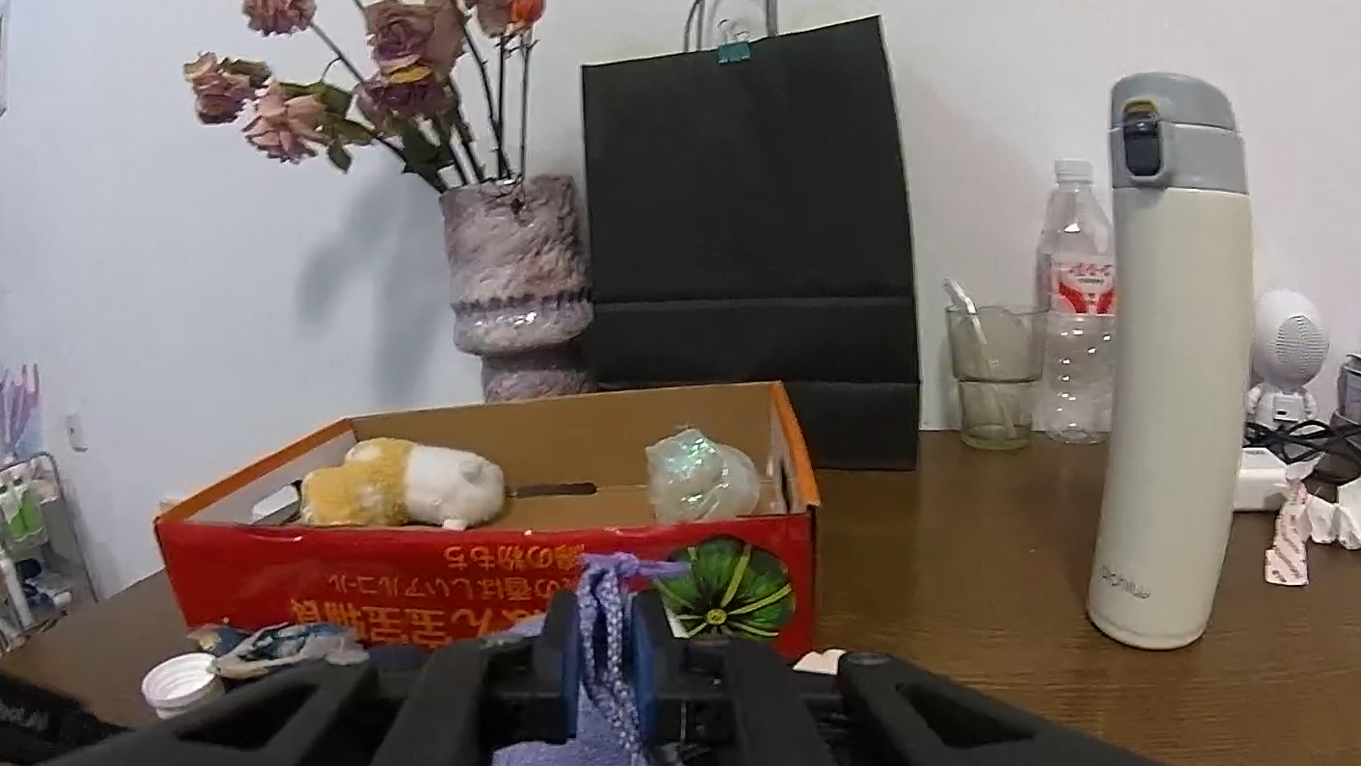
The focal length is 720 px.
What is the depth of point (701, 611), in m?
0.270
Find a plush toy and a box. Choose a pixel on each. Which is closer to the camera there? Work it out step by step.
Plush toy: pixel (386, 480), depth ~ 45.9 cm
Box: pixel (573, 458), depth ~ 51.0 cm
Comparison: 45.9 < 51.0
Closer to the camera: plush toy
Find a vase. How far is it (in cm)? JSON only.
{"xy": [514, 236], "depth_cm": 57.2}
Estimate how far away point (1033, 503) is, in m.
0.396
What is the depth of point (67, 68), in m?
1.018
